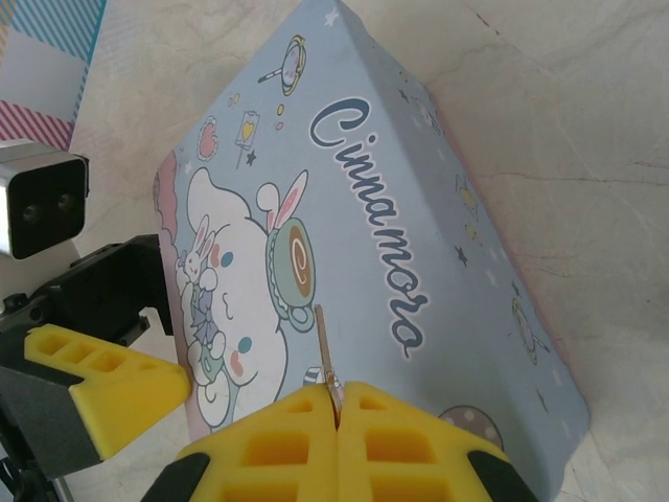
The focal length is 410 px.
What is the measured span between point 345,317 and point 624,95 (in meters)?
0.13

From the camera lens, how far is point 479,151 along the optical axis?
7.06 inches

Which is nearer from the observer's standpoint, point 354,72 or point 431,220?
point 431,220

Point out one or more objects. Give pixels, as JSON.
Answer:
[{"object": "key", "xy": [325, 345]}]

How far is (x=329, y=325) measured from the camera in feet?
0.41

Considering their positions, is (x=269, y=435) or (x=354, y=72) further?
(x=354, y=72)

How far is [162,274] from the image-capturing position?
238 mm

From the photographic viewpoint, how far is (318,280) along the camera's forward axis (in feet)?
0.43

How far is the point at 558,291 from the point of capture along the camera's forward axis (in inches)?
6.01

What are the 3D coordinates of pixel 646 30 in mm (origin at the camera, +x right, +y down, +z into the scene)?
(113, -79, 145)

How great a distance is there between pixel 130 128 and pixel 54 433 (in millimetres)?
341

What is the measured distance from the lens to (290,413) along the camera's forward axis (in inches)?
3.01

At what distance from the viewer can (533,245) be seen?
0.16m

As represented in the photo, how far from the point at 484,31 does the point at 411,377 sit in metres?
0.16

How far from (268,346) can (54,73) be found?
1.961 ft

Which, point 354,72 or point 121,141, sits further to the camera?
point 121,141

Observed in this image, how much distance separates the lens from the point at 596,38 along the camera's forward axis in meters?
0.15

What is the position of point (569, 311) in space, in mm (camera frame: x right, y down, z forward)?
(88, 22, 150)
